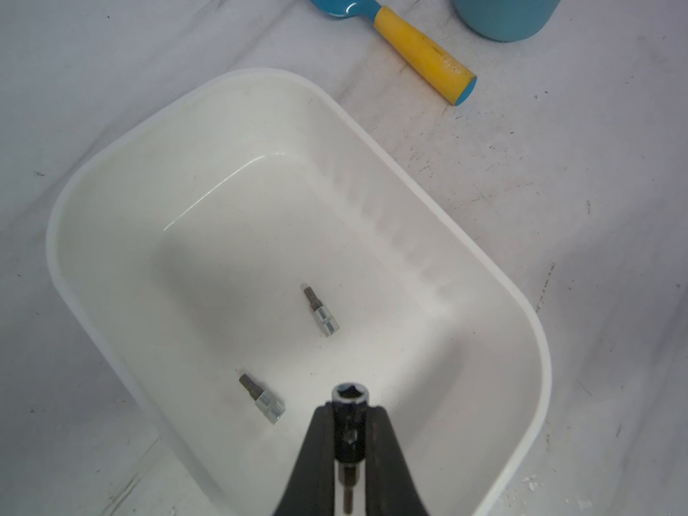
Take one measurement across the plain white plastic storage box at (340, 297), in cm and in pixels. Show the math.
Actual size ~ 16.5 cm
Edges: (162, 433), (448, 216)
Size in the image = sqrt((448 - 162)**2 + (433 - 216)**2) = 359 px
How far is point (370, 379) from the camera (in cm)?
19.7
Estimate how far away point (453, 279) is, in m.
0.19
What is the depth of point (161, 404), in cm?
12.9
